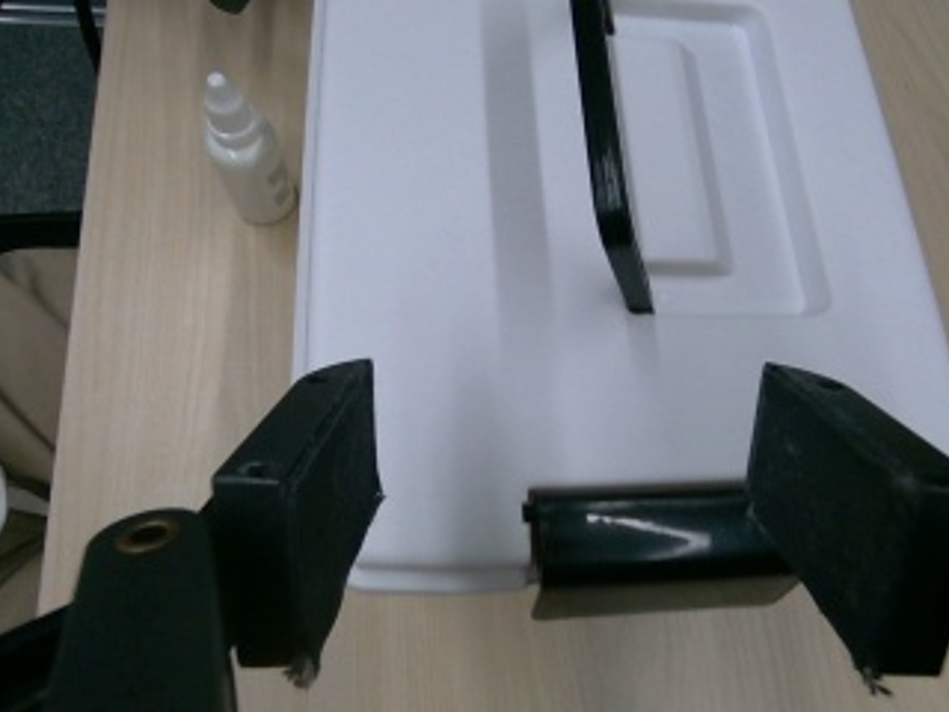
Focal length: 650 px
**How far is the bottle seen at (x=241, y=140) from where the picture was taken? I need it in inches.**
11

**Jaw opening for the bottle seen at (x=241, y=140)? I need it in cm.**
3

